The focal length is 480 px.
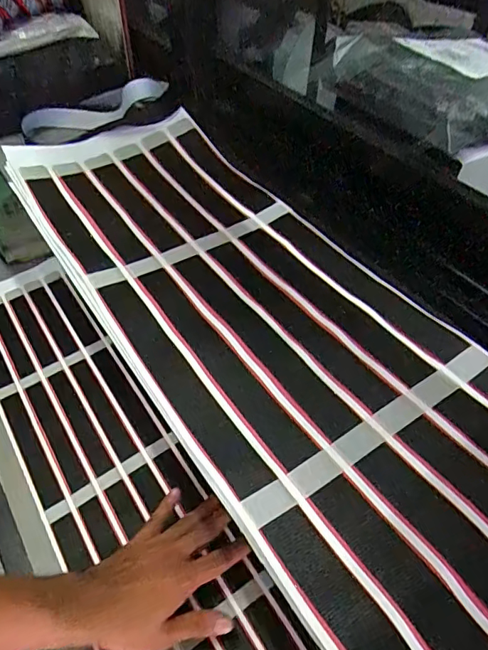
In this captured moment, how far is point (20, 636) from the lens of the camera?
377 millimetres

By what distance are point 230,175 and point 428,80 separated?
0.698 ft

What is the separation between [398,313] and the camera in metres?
0.412

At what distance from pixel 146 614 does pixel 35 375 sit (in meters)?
0.415

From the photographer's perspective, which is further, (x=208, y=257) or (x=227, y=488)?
(x=208, y=257)

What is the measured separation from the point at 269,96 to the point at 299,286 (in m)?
0.241

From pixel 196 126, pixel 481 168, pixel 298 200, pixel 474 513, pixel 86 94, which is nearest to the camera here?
pixel 474 513

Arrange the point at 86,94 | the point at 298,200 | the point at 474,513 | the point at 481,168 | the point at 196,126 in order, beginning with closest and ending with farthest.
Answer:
the point at 474,513 < the point at 481,168 < the point at 298,200 < the point at 196,126 < the point at 86,94

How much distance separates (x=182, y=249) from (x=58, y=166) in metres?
0.206

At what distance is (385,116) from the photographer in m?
0.429

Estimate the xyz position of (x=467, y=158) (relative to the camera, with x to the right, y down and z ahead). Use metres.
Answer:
(0.185, -0.138, 0.396)

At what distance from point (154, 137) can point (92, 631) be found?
0.504 m

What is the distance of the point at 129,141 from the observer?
1.810 ft

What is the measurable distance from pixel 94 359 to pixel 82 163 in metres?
0.332

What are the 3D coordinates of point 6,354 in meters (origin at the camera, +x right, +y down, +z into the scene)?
(-0.369, 0.046, 0.743)

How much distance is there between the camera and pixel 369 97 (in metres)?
0.439

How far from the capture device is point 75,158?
1.744 ft

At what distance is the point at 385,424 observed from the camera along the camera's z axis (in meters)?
0.310

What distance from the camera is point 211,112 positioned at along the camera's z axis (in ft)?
1.886

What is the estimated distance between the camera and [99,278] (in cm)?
41.3

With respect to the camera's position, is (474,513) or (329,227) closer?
(474,513)

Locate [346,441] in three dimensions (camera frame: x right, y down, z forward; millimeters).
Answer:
(65, 74, 303)
